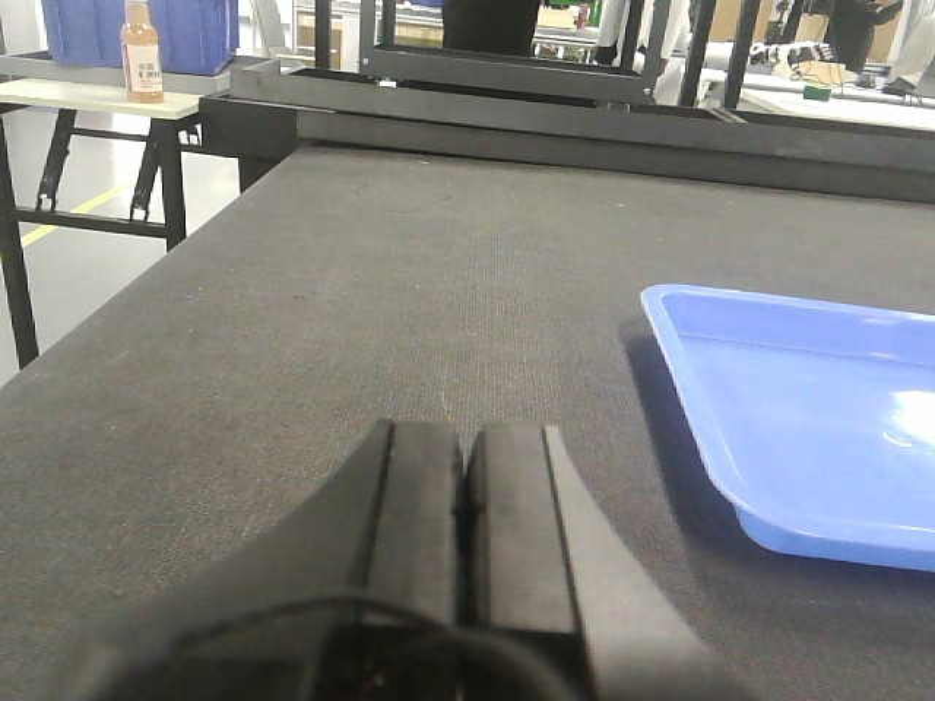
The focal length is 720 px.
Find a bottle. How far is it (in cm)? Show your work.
Position in the image: (142, 53)
Edge pixels: (123, 53), (160, 50)
Apparent span = √((160 − 123)² + (53 − 50)²) = 37 px
Physical span ≈ 5.1 cm
Distance = focal length × physical span / apparent span = 720 × 5.1 / 37 = 99.2 cm
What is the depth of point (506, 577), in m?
0.078
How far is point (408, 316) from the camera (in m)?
0.520
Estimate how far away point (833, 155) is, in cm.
94.9
